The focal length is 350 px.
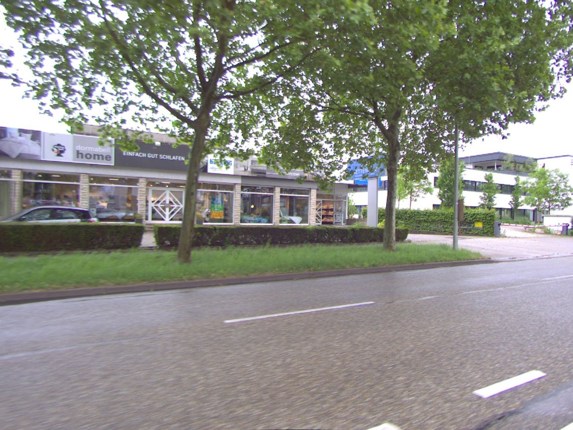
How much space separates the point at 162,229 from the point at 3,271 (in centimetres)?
652

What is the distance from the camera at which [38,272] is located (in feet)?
25.3

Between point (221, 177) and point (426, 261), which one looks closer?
point (426, 261)

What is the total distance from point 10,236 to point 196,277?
754cm

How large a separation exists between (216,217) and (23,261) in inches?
727

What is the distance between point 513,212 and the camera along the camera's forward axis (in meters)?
51.2

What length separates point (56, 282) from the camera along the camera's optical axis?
744 centimetres

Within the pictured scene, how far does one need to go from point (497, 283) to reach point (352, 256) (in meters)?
4.21

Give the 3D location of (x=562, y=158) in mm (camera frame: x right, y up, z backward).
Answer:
(43319, 8533, -54267)

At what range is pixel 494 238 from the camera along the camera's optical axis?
22.1m

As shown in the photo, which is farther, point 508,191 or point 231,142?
point 508,191

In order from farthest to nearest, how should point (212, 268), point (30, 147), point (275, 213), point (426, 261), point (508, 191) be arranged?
point (508, 191) → point (275, 213) → point (30, 147) → point (426, 261) → point (212, 268)

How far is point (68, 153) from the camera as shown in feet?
63.8

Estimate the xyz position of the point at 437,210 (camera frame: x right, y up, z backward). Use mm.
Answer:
(13029, 371, -29983)

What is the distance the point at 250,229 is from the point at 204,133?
5.93 meters

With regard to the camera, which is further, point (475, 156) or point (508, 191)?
point (475, 156)

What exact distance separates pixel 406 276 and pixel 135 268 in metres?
6.87

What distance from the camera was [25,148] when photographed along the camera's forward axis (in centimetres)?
1856

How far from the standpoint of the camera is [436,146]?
14516 millimetres

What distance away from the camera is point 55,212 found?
1369 cm

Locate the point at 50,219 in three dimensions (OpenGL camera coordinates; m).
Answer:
(-8.37, -0.17, -12.75)

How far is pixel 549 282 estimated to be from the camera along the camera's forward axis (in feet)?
27.1

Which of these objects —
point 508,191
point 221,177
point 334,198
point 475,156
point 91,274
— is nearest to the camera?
point 91,274
